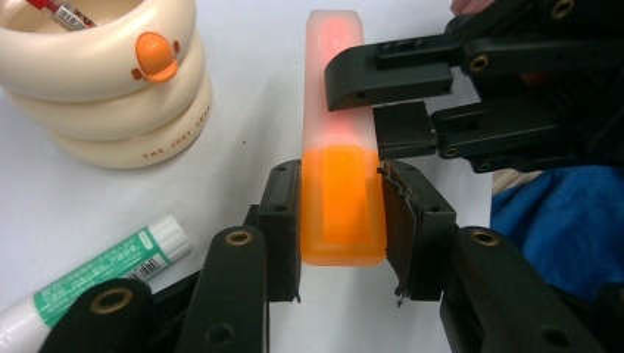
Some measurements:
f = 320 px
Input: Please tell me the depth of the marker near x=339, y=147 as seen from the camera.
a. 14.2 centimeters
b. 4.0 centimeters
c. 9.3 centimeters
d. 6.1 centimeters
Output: c.
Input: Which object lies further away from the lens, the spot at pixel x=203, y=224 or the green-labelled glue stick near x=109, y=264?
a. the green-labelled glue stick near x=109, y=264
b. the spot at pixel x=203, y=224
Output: b.
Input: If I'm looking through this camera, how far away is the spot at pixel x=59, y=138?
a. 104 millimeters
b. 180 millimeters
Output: b.
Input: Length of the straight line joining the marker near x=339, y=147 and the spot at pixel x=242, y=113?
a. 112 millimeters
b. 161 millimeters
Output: b.
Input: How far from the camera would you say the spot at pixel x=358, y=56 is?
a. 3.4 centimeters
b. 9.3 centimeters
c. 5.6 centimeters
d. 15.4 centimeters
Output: b.
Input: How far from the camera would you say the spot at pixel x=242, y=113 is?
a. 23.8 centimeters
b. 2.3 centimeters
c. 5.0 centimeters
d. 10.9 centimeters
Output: a.
